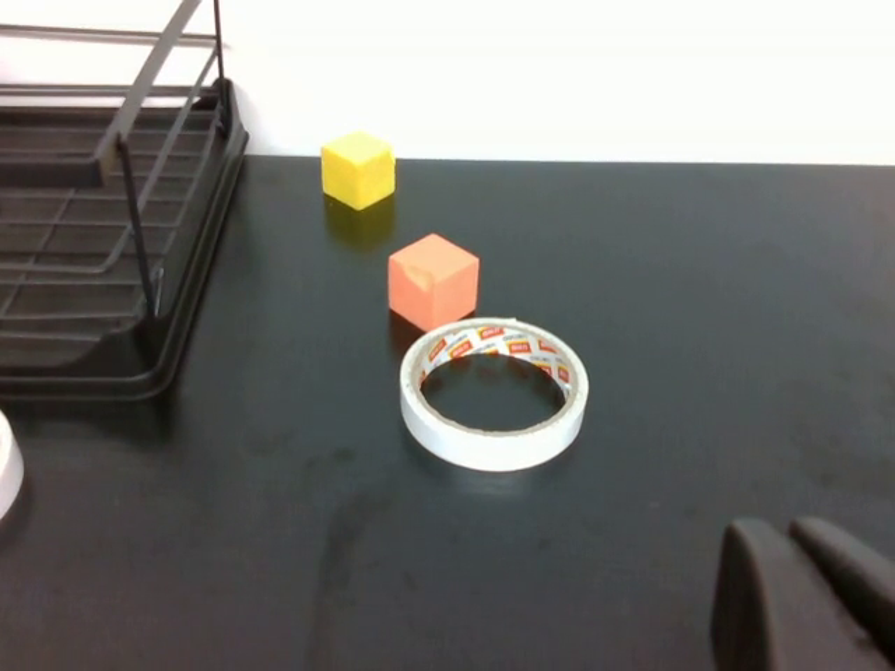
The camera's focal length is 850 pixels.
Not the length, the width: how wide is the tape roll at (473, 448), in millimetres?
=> A grasp on the tape roll at (473, 448) requires a jaw opening of about 89 millimetres.
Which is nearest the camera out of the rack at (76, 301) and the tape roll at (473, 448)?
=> Between the rack at (76, 301) and the tape roll at (473, 448), the one that comes first in depth is the tape roll.
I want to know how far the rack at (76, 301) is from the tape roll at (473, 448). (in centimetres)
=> The real-world distance between the rack at (76, 301) and the tape roll at (473, 448) is approximately 23.6 centimetres.
